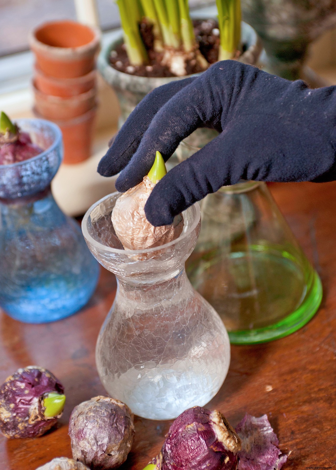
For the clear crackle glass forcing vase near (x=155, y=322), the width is nine centimetres.
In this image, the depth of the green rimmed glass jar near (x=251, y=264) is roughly sixty-nine centimetres.
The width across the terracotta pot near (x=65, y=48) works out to seven centimetres.
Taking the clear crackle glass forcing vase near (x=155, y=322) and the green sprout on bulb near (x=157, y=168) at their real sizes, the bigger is the clear crackle glass forcing vase.
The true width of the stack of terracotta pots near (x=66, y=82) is seven centimetres.
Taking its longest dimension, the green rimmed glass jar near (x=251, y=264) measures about twenty centimetres.
